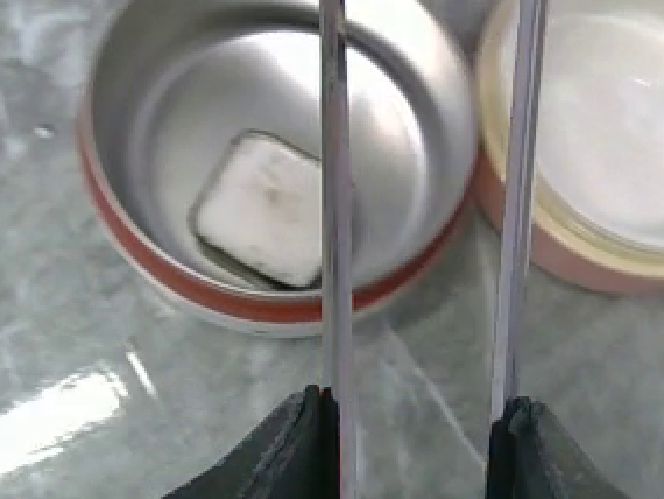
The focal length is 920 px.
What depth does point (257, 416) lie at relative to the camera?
29.8 cm

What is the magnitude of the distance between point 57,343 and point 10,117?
7.6 cm

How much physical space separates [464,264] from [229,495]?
22.3cm

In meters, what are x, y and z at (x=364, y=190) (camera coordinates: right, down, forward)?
(0.011, -0.020, 0.308)

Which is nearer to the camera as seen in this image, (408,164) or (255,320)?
(255,320)

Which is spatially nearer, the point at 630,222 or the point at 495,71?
the point at 495,71

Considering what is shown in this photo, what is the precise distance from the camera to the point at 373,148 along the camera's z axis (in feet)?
1.021

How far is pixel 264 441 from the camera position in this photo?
0.393 feet

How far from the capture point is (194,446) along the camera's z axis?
0.294 meters

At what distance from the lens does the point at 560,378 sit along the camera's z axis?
0.308 metres

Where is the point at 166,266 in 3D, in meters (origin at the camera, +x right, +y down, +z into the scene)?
(-0.044, 0.005, 0.257)

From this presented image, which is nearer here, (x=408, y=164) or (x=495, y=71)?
(x=495, y=71)

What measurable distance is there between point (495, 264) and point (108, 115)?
5.28 inches

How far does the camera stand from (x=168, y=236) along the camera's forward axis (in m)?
0.293

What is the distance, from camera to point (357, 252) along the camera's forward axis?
0.302m

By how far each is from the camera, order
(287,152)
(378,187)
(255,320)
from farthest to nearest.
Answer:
1. (378,187)
2. (287,152)
3. (255,320)

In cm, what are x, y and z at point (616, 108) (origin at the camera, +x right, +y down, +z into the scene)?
(10.0, -5.0, 31.6)

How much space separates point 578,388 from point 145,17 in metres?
0.182

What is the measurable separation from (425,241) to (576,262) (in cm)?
5.8

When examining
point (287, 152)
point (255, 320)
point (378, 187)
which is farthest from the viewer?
point (378, 187)

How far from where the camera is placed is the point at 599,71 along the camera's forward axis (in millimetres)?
318

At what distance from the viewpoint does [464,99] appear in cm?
27.3

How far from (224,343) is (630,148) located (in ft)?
0.506
